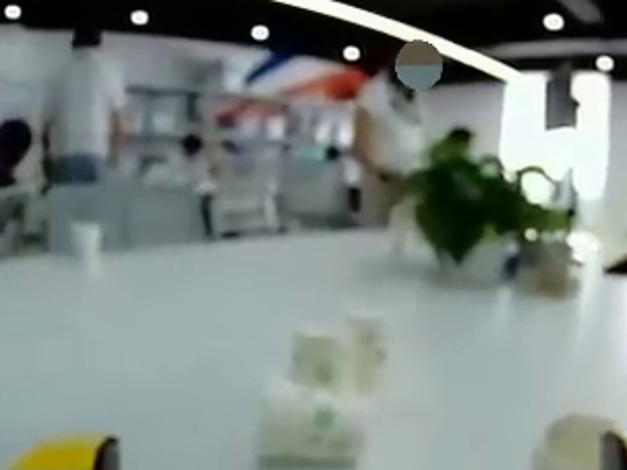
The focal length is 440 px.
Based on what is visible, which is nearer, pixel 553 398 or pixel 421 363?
pixel 553 398

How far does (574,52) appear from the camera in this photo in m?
4.30

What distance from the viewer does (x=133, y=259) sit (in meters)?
0.97

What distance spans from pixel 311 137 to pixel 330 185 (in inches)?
117.98

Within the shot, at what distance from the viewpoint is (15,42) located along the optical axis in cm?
373.2

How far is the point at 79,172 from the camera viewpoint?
2132mm

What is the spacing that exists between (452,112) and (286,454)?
7.16 meters

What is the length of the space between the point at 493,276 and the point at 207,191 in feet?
7.86

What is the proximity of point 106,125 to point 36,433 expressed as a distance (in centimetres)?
219.9

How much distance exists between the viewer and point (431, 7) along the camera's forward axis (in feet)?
14.49

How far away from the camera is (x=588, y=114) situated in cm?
492.4

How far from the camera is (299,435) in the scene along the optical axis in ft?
1.03

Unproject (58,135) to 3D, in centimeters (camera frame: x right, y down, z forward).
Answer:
(-137.9, -54.0, 205.5)

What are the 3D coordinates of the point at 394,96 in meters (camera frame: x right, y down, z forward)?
(0.341, -0.601, 1.824)

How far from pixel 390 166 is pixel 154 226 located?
1.06 metres

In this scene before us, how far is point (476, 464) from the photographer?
1.061 ft

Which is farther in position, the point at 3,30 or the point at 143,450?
the point at 3,30

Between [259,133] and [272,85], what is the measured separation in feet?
2.29

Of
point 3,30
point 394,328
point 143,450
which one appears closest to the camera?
point 143,450

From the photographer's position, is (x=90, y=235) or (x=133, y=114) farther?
(x=133, y=114)

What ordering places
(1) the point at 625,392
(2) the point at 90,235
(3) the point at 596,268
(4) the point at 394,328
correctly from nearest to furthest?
(1) the point at 625,392, (4) the point at 394,328, (2) the point at 90,235, (3) the point at 596,268

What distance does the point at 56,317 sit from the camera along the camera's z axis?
594 mm

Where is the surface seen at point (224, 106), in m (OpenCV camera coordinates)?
(-1.144, -1.626, 5.384)
